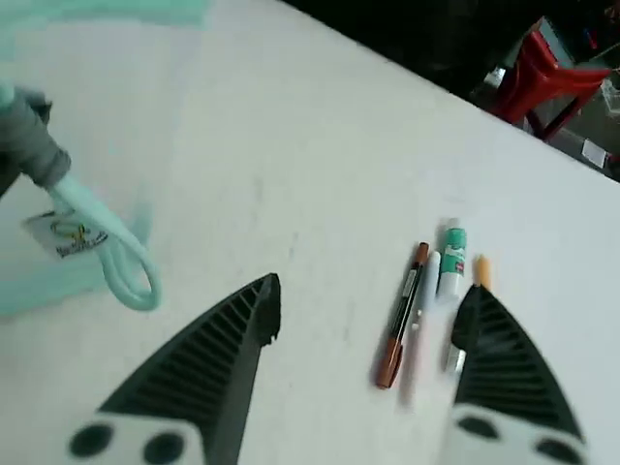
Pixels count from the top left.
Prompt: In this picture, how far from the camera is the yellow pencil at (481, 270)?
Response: Roughly 16.5 inches.

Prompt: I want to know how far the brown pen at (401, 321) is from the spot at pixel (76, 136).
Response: Roughly 12.3 inches.

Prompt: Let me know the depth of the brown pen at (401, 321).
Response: Roughly 14.5 inches.

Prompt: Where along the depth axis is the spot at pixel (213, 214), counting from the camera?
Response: Roughly 14.5 inches.

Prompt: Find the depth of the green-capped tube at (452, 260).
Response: Roughly 16.1 inches.

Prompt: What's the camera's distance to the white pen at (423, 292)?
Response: Roughly 15.4 inches.

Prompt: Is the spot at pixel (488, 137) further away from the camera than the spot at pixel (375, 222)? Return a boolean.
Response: True

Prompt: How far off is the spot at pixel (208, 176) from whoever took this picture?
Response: Roughly 15.0 inches.

